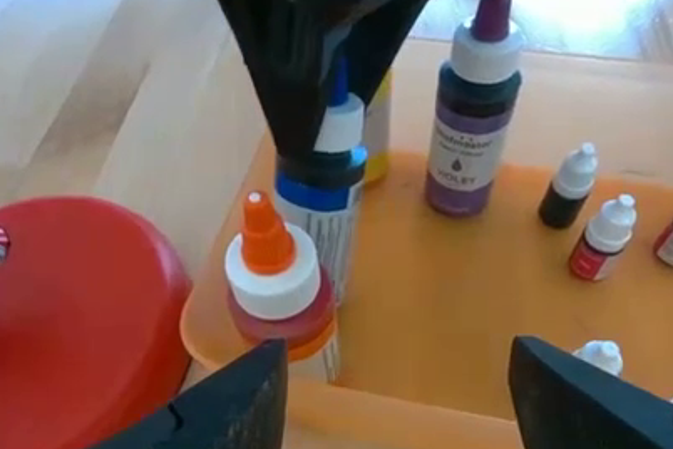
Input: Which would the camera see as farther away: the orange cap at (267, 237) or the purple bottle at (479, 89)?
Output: The purple bottle
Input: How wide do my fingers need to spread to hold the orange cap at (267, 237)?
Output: Around 0.5 inches
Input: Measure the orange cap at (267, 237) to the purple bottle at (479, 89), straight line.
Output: Around 5.0 inches
